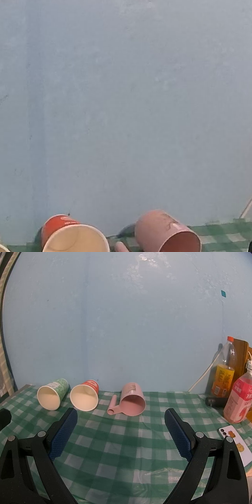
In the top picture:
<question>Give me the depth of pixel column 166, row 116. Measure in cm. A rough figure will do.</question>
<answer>It's about 50 cm away.</answer>
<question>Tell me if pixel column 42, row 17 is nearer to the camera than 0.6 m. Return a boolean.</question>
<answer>True</answer>
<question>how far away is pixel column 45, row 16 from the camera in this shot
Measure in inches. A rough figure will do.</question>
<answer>16 in, roughly.</answer>
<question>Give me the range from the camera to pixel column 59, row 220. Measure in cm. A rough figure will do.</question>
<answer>Approximately 38 cm.</answer>
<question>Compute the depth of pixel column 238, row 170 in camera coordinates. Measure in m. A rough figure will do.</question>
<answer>It's about 0.56 m away.</answer>
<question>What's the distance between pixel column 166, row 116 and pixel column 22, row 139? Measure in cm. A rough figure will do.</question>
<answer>Somewhere around 24 cm.</answer>
